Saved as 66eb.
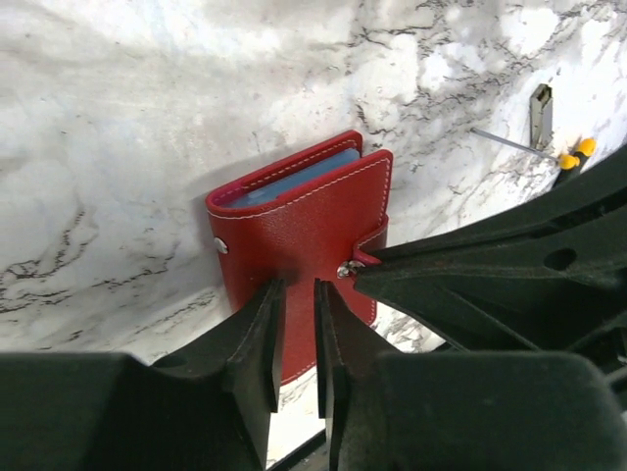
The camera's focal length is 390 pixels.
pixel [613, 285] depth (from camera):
11.8 cm
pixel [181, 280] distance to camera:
13.9 cm
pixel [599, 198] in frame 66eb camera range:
12.3 cm
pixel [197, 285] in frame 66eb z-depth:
14.5 cm
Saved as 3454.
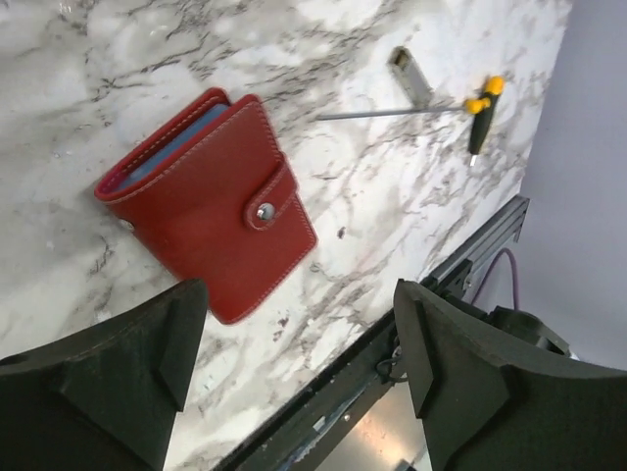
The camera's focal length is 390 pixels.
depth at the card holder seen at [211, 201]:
17.1 cm
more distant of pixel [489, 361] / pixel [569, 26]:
pixel [569, 26]
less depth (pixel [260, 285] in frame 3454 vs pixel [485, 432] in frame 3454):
pixel [485, 432] in frame 3454
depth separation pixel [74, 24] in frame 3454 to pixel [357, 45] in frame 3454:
10.2 cm
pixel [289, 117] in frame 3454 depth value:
21.4 cm
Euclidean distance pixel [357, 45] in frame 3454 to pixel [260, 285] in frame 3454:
15.4 cm
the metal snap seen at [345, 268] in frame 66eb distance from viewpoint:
17.1 cm
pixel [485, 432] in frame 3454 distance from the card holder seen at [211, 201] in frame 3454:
13.7 cm
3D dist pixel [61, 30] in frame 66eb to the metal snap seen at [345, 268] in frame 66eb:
12.6 cm
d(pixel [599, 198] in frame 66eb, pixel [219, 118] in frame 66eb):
12.4 cm
